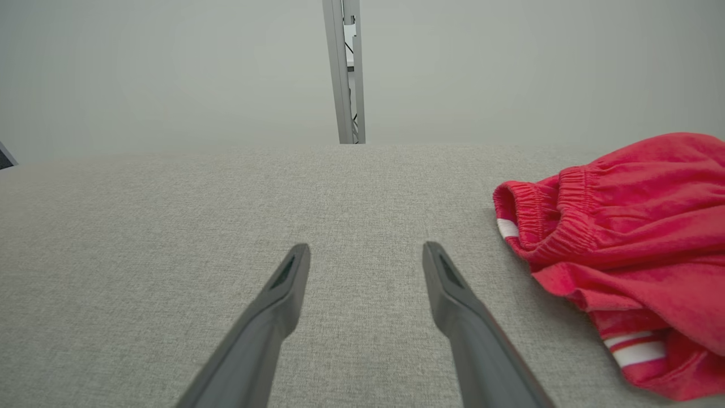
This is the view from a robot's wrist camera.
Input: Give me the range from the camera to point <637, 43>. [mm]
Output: 516mm
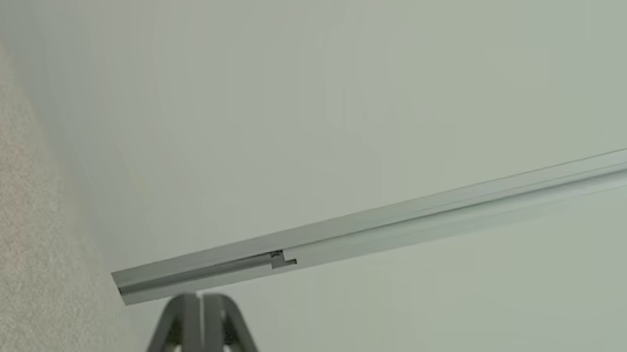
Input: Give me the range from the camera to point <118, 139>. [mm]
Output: 678mm
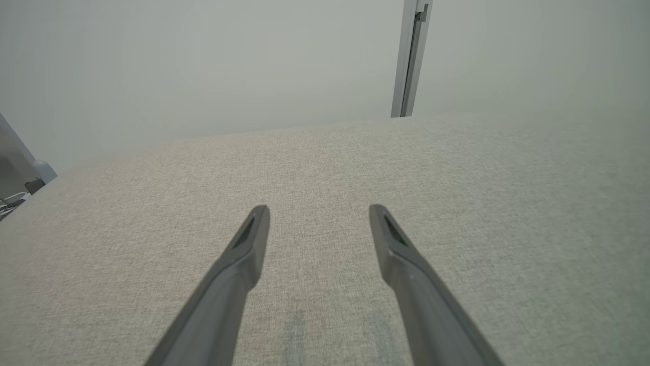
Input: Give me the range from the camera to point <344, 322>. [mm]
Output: 143mm
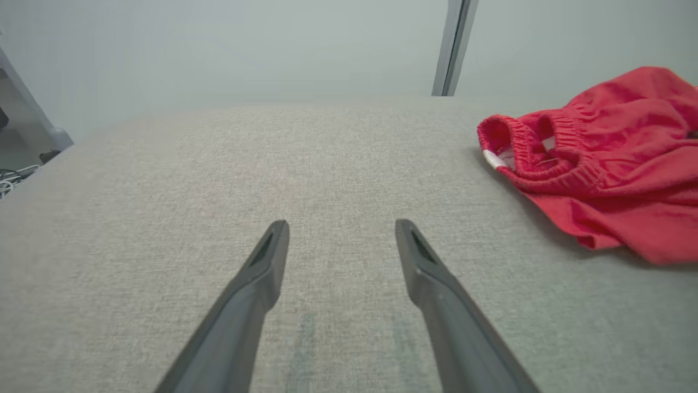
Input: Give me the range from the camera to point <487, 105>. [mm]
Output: 352mm
